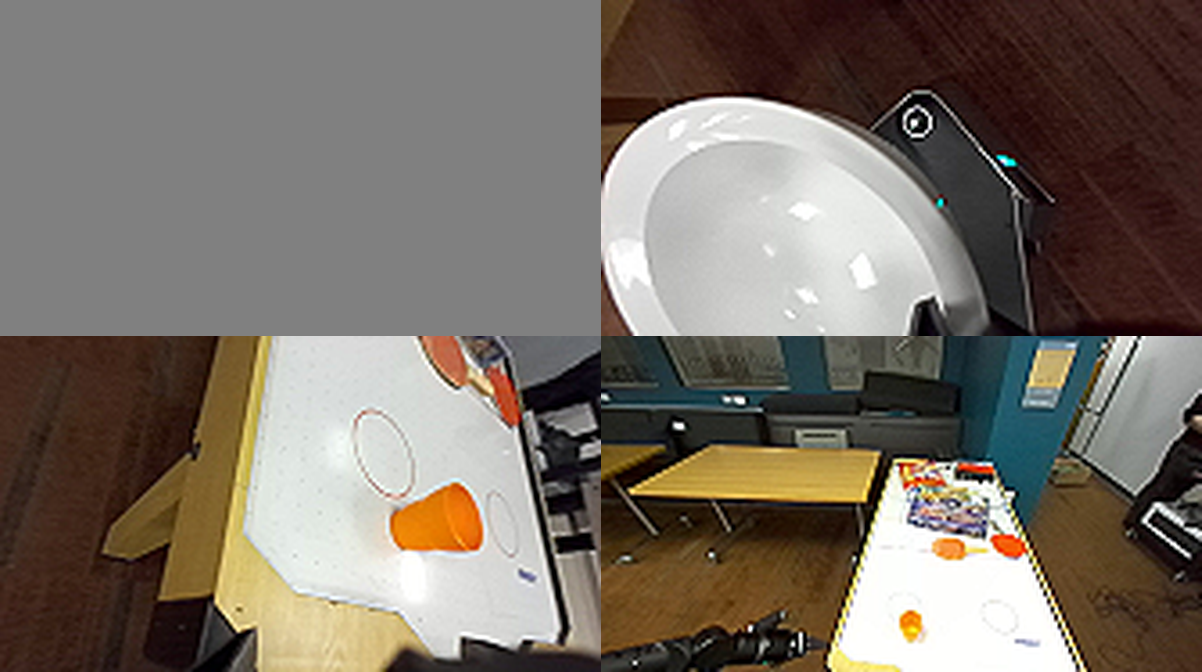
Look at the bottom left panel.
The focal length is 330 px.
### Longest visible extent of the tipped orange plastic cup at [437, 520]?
That's around 10.0 cm.

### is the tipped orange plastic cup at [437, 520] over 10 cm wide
No

